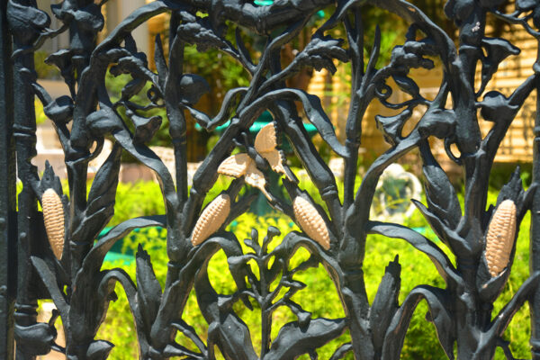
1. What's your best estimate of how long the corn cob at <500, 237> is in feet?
The overall length of the corn cob at <500, 237> works out to 0.4 feet.
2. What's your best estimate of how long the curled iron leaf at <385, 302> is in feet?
From one end to the other, the curled iron leaf at <385, 302> is roughly 0.6 feet.
